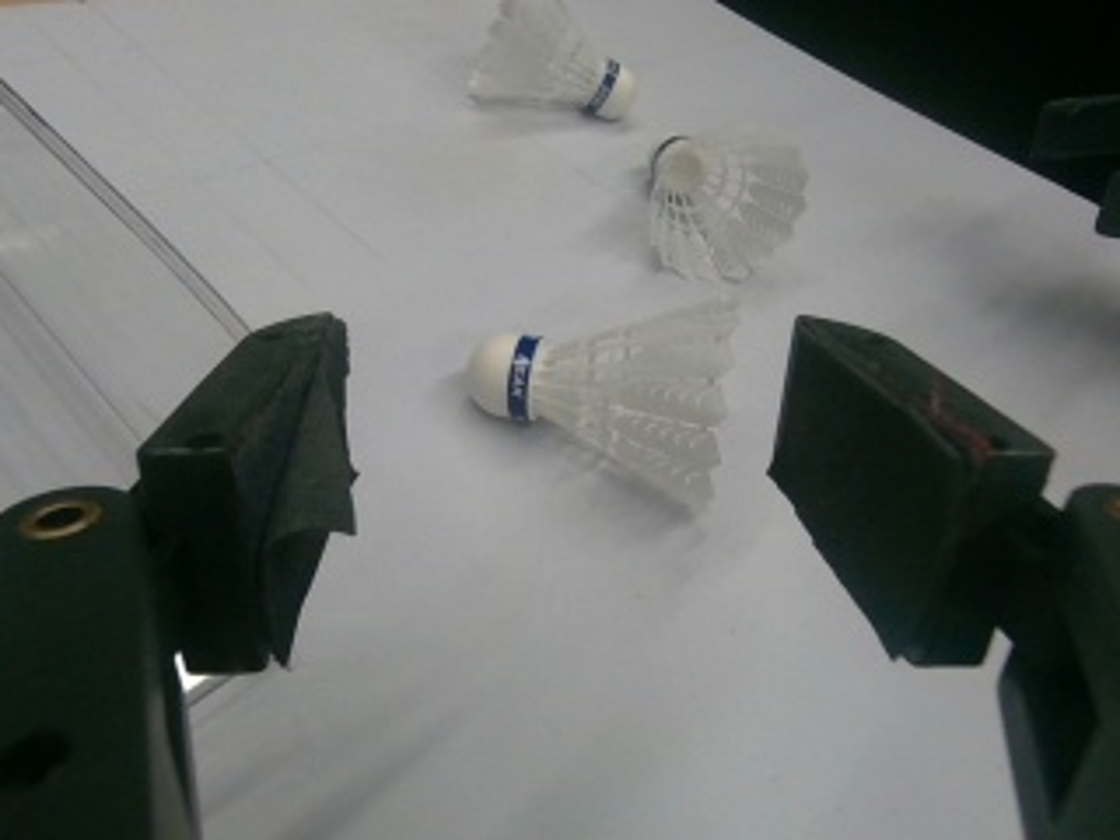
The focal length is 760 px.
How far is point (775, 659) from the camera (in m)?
0.204
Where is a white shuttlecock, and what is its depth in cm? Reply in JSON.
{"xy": [544, 68], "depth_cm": 36.1}
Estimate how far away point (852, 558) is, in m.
0.095
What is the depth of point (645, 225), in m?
0.338
